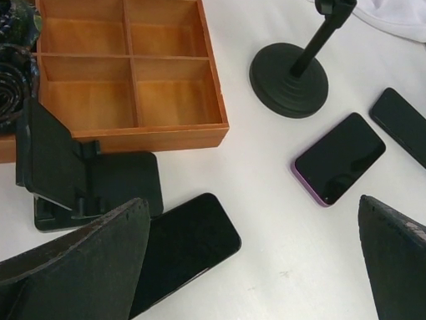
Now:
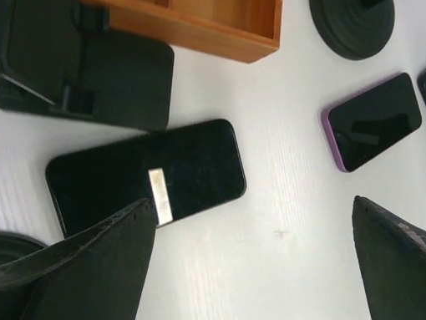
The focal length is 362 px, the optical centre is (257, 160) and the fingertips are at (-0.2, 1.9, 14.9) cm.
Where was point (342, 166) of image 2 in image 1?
[322, 202]
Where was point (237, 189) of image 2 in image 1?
[234, 244]
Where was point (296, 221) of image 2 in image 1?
[297, 260]
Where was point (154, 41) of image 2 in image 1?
[137, 152]
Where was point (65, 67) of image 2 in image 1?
[74, 183]
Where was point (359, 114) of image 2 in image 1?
[323, 156]
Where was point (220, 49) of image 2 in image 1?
[188, 143]
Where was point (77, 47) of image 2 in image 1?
[82, 171]
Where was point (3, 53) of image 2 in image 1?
[29, 179]
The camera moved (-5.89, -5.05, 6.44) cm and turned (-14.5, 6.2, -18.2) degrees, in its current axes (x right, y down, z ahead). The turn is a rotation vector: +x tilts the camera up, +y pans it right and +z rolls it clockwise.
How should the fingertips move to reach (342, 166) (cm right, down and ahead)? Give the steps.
In image 1: (322, 202)
Lens distortion: small
With the camera's turn undone = (322, 202) rotated by (14.5, -6.2, 18.2) degrees = (281, 123)
Disparity in x = 281 - 342 = -61 px
Pixels from centre = 281 - 257 = 24 px
Depth = (focal length × move right - pixels from centre × move ahead) / disparity = (362 × (-5.89) - 24 × 6.44) / (-61) = (-2132.18 - 154.56) / (-61) = -2286.74 / (-61) = 37.5 cm
Right of the camera = (x - centre x) × depth / focal length = (342 - 257) × 37.5 / 362 = 8.8 cm
Down from the camera = (y - centre y) × depth / focal length = (166 - 160) × 37.5 / 362 = 0.6 cm
Offset = (right, down, depth) - fingertips = (8.8, 0.6, 37.5) - (-0.2, 1.9, 14.9) = (9.0, -1.3, 22.6) cm
If I closed now, would that point be between the fingertips? no
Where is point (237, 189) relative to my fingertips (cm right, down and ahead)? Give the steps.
In image 1: (234, 244)
Lens distortion: small
With the camera's turn undone = (234, 244) rotated by (14.5, -6.2, 18.2) degrees = (185, 135)
Disparity in y = 135 - 189 = -54 px
Pixels from centre = 135 - 160 = -25 px
Depth = (focal length × move down - pixels from centre × move ahead) / disparity = (362 × (-5.05) - (-25) × 6.44) / (-54) = (-1828.1 - (-161)) / (-54) = -1667.1 / (-54) = 30.9 cm
Right of the camera = (x - centre x) × depth / focal length = (237 - 257) × 30.9 / 362 = -1.7 cm
Down from the camera = (y - centre y) × depth / focal length = (189 - 160) × 30.9 / 362 = 2.5 cm
Offset = (right, down, depth) - fingertips = (-1.7, 2.5, 30.9) - (-0.2, 1.9, 14.9) = (-1.5, 0.6, 16.0) cm
If I closed now, would that point be between the fingertips? no
